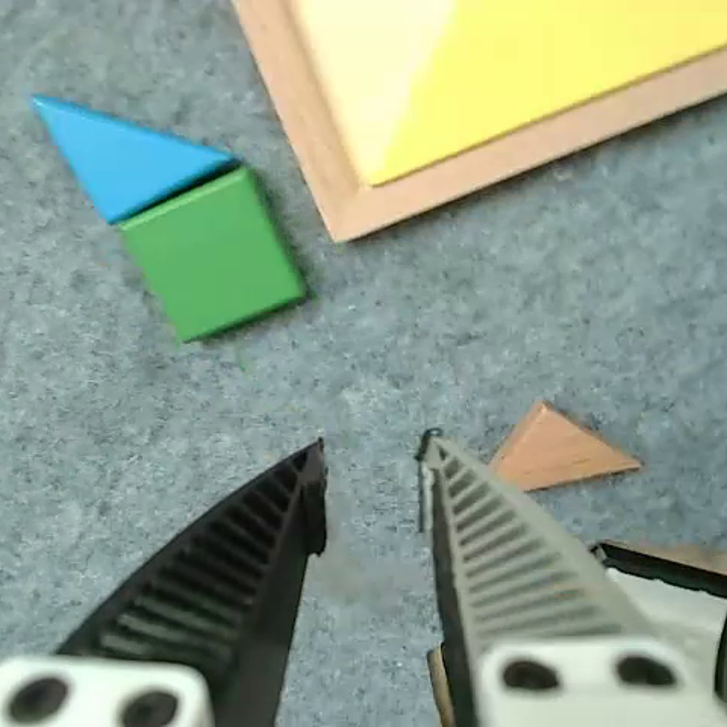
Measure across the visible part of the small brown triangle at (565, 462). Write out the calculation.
True size ≈ 1.9 cm
Edge pixels: (550, 487), (587, 428)
Size in pixels = sqrt((587 - 550)^2 + (487 - 428)^2) = 70 px
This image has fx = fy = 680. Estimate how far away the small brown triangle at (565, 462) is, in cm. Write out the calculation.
Distance = focal length * true size / size in pixels = 680 * 1.9 / 70 = 18.5 cm
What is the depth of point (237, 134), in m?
0.165
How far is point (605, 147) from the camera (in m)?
0.164
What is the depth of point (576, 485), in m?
0.201
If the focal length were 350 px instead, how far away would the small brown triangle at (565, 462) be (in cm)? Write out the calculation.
Distance = focal length * true size / size in pixels = 350 * 1.9 / 70 = 9.5 cm
